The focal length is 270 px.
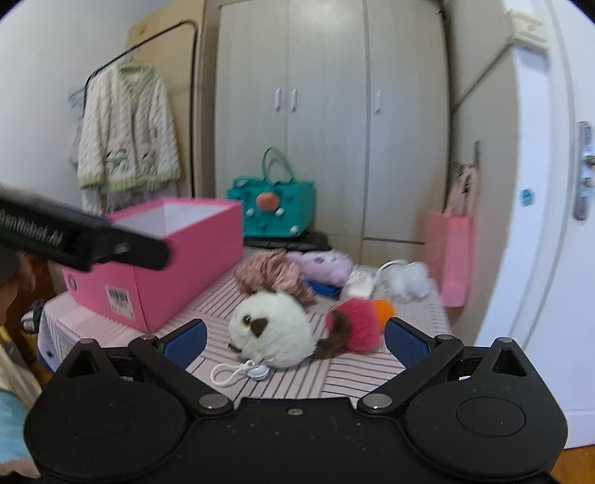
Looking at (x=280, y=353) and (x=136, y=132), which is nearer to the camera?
(x=280, y=353)

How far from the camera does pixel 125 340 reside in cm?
28.2

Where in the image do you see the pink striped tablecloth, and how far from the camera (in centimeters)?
(357,376), 25.8 centimeters

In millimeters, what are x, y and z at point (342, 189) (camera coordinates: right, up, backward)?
(205, 294, -1147)

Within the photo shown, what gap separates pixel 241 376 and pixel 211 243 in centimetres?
22.9

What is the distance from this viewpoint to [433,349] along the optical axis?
0.293 ft

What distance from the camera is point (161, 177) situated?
1260 mm

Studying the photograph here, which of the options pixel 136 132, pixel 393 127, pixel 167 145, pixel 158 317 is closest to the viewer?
pixel 158 317

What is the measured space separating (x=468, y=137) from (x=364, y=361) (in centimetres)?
90.1

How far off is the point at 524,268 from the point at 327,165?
87.0 centimetres

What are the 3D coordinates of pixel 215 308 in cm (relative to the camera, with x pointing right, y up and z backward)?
(-11.0, -6.9, -37.0)

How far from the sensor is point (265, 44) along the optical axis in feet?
3.222

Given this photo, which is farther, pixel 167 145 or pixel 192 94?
pixel 167 145

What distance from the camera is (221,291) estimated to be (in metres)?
0.416

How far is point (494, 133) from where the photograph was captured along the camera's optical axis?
52.8 centimetres

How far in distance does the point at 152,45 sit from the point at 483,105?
1622 mm

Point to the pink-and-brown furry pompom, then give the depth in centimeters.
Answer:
(353, 326), 28.5 centimeters

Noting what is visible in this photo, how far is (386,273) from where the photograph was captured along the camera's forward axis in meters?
0.430

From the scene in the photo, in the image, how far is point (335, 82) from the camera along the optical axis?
988 mm

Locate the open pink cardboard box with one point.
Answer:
[175,252]
